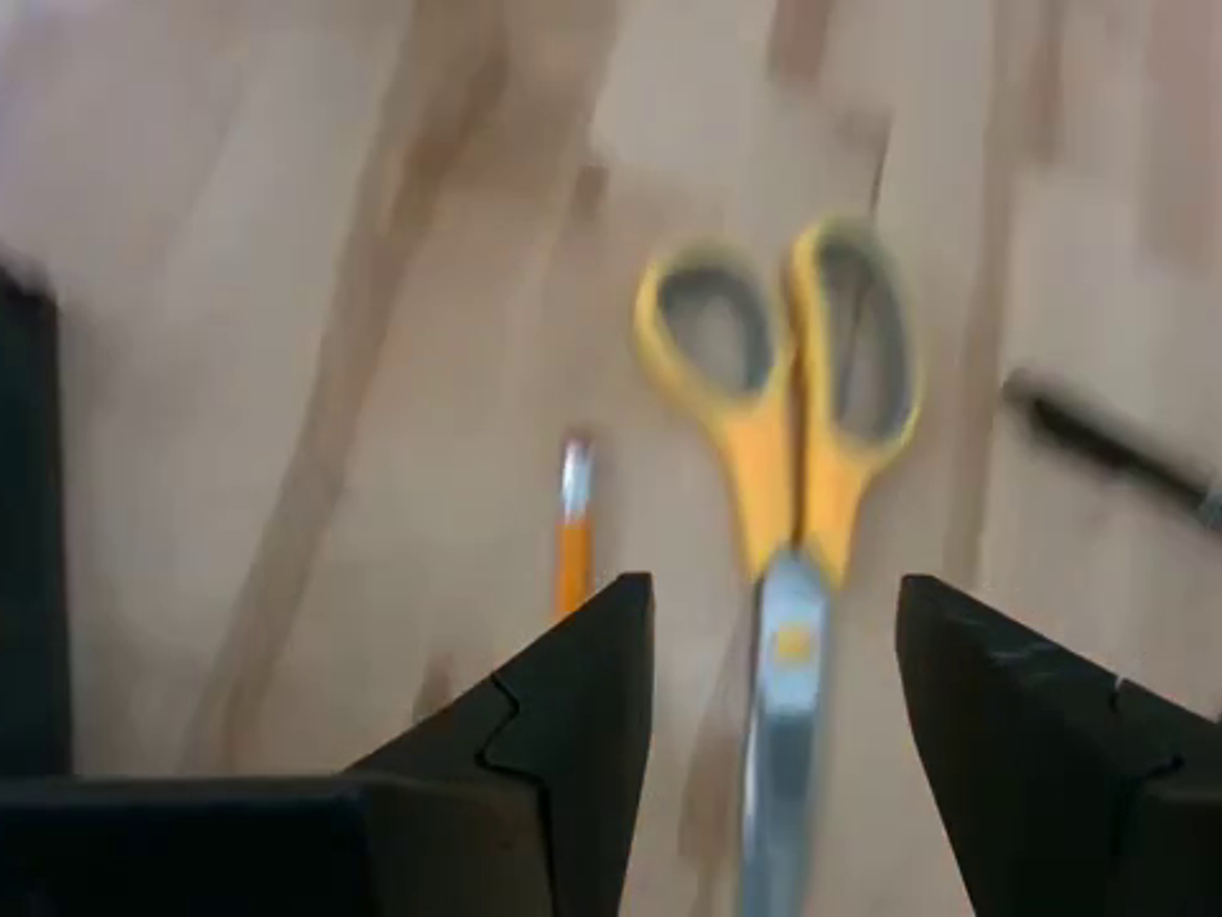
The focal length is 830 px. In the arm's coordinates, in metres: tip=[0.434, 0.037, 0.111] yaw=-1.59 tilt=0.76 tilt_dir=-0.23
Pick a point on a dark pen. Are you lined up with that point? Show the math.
Dark pen: at (1073, 424)
Spot straight below the gripper: (672, 693)
Gap right in the image ≈ 0.112 m
Gap up in the image ≈ 0.075 m
Image right, in the arm's axes = (cos(yaw), sin(yaw)) = (cos(-1.59), sin(-1.59)) = (-0.019, -1.000)
Image up, in the arm's axes = (-sin(yaw), cos(yaw)) = (1.000, -0.019)
Move = gap right · image right + gap up · image up = 0.112 · (-0.019, -1.000) + 0.075 · (1.000, -0.019) = (0.073, -0.113) m
New position = tip + move = (0.434, 0.037) + (0.073, -0.113) = (0.507, -0.076) m
Length of the move = √(0.073² + (-0.113)²) = 0.135 m
Lined up (within 0.02 m)? 0.135 ≥ 0.02, so no
